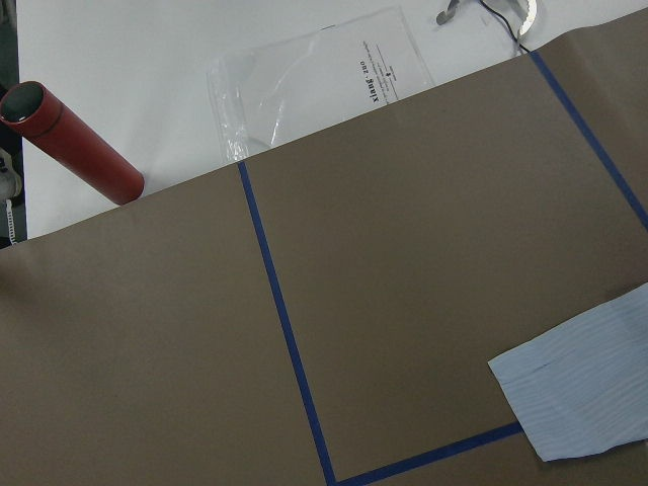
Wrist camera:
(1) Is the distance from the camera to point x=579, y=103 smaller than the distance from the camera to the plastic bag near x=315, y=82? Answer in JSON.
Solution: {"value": true}
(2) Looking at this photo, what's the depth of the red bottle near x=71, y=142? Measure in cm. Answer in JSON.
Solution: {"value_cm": 59.0}
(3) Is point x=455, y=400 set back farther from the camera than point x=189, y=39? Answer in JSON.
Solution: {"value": false}
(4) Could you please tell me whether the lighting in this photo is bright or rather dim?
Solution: Rather dim
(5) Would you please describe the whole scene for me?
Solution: A brown sheet marked with dark blue lines covers most of a white surface, and a pale, cloth-like piece lies on it at the lower right. Beyond the sheet's edge are a red cylindrical bottle lying at an angle in the view and a clear plastic bag with printed text. Part of a metallic object and a dark cable can be seen at the top.
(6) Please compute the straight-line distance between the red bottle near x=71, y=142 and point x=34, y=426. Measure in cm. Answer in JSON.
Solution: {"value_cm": 33.9}
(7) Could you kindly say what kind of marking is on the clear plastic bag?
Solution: Dark printed text
